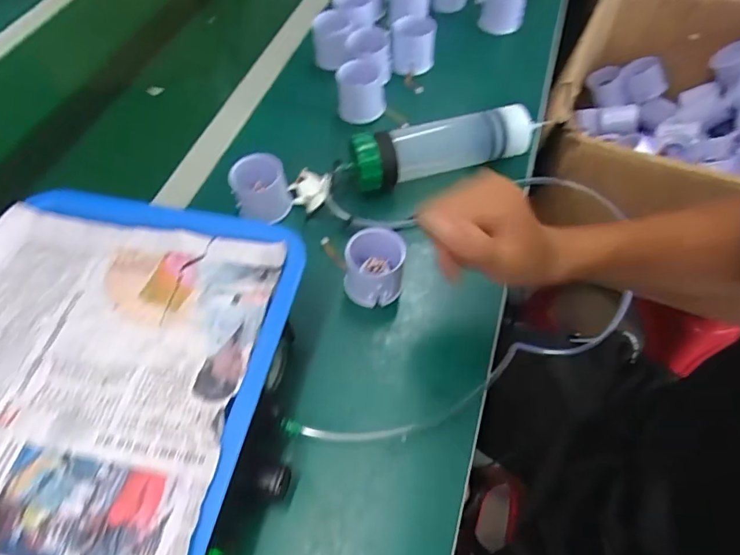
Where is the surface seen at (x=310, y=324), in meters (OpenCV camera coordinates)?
(-0.055, 0.042, 0.418)

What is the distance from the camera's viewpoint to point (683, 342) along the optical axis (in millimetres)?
775

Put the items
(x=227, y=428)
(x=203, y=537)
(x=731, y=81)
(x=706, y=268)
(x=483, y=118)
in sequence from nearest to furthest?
(x=203, y=537) < (x=227, y=428) < (x=706, y=268) < (x=483, y=118) < (x=731, y=81)

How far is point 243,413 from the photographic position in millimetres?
295

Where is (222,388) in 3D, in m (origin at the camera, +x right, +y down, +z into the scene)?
(-0.099, 0.074, 0.303)

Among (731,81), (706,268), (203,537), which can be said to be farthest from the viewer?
(731,81)

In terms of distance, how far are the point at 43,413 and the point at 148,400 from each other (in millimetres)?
69

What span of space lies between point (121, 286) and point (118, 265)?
0.88 inches

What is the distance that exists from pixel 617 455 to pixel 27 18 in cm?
109.9

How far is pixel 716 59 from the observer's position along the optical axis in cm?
74.6

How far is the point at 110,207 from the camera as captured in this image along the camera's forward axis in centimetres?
38.6

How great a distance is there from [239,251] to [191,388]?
111 millimetres

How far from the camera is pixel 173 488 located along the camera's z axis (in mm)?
268

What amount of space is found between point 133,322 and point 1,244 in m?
0.142

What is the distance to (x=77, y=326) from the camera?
1.068 feet

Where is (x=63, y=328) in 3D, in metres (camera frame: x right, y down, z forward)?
(-0.223, 0.037, 0.325)

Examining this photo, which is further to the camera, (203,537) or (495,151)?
(495,151)

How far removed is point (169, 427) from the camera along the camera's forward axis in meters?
0.289

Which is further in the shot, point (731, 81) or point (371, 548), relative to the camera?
point (731, 81)

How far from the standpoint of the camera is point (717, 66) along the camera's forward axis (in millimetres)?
747

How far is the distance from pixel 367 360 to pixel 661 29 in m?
0.769

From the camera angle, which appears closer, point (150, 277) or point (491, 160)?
point (150, 277)

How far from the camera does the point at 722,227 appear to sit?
365 millimetres
